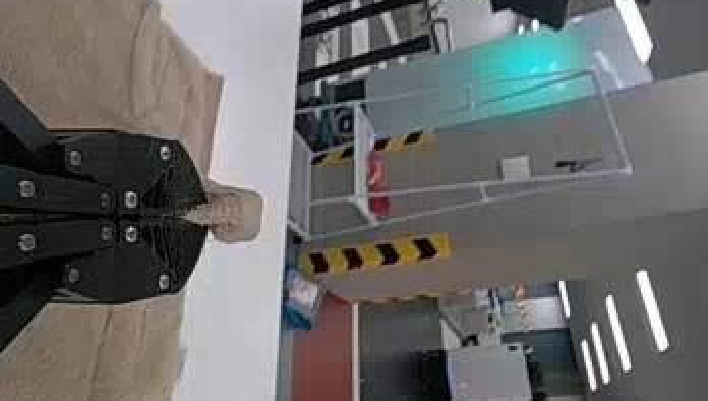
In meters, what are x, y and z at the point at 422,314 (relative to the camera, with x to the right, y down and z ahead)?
(0.817, 1.370, 5.259)

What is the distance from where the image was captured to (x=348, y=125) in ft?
8.78

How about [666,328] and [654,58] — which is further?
[666,328]

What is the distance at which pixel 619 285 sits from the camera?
6.94 meters

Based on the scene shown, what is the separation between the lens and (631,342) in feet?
22.08

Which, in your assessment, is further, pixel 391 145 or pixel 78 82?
pixel 391 145

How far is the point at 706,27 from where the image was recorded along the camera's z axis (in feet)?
11.02

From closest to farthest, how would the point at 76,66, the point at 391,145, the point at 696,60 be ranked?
the point at 76,66, the point at 391,145, the point at 696,60

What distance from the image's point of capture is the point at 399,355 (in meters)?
4.04

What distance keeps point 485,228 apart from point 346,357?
131.4 centimetres

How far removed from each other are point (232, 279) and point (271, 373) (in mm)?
111

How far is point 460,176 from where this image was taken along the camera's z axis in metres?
2.23

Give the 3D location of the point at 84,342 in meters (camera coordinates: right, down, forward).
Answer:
(-0.162, 0.086, 0.262)

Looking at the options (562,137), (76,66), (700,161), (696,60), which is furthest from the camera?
(696,60)

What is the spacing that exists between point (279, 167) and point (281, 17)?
0.784 ft

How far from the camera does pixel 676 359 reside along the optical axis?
4.90 m

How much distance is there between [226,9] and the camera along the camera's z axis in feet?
1.61

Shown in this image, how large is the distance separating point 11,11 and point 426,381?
5209 millimetres

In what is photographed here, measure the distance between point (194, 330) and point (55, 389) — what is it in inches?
4.69

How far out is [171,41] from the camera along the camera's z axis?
0.39 m

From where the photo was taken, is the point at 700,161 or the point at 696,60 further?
the point at 696,60

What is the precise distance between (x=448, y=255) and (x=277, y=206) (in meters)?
1.73

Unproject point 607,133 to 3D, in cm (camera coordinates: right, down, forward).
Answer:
(118.0, -31.2, 204.9)
